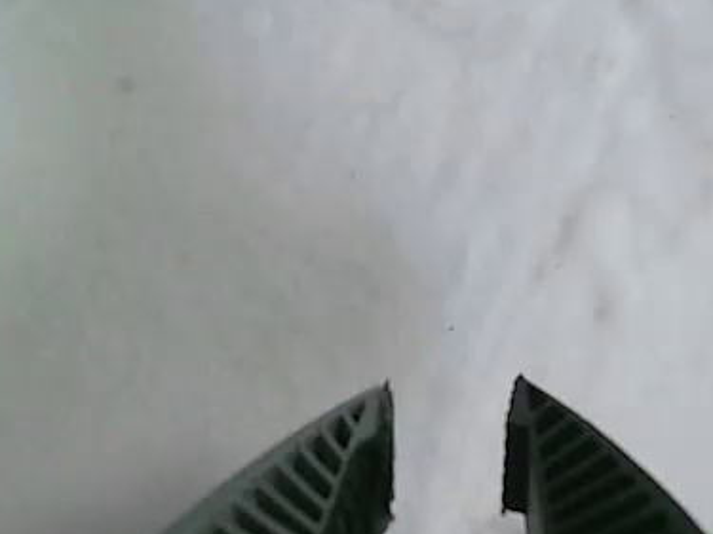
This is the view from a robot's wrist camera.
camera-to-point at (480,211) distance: 17 cm.
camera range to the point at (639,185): 16 cm.
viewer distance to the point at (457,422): 17 cm.
